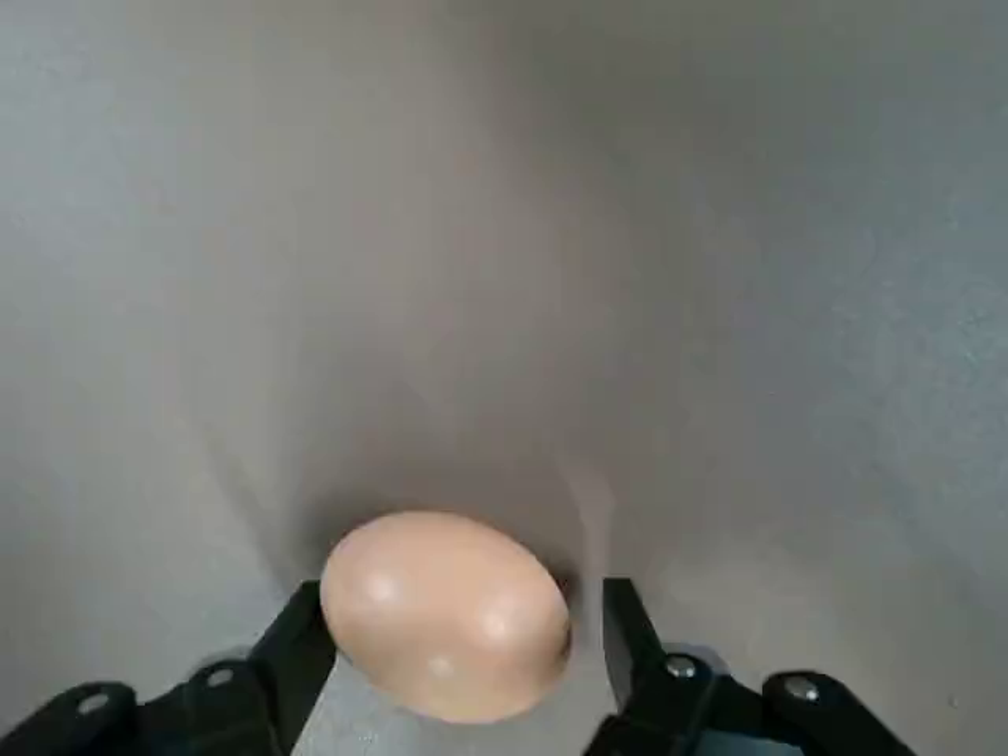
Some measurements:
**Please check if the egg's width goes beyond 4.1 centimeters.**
Yes

